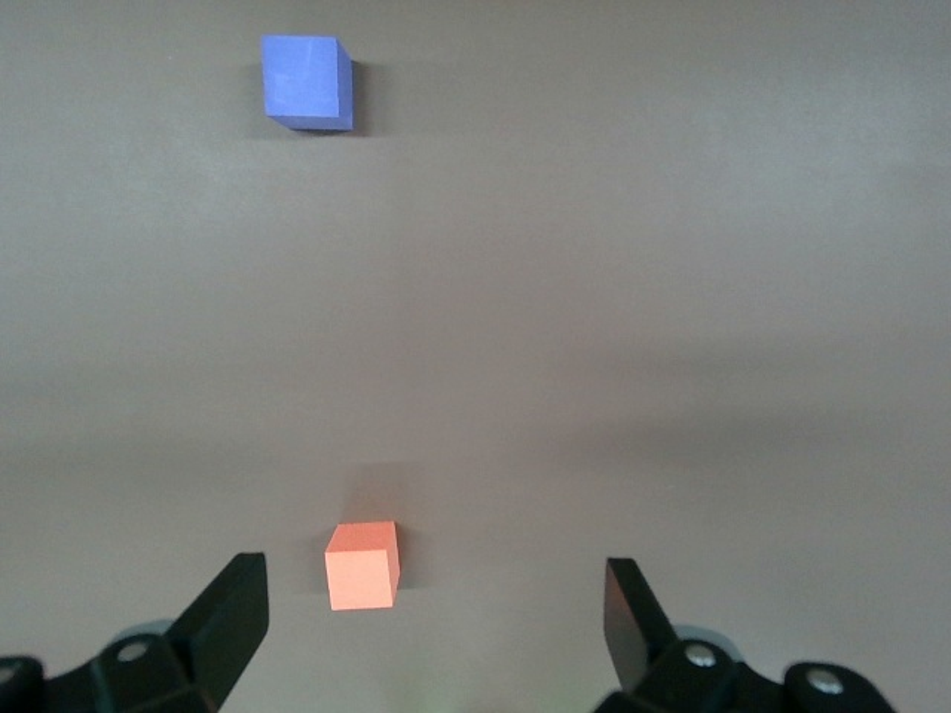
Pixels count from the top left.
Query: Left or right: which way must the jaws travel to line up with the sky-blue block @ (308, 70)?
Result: Left
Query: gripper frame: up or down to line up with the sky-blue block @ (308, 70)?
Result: Up
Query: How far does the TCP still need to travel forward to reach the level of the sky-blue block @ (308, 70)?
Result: 32.1 cm
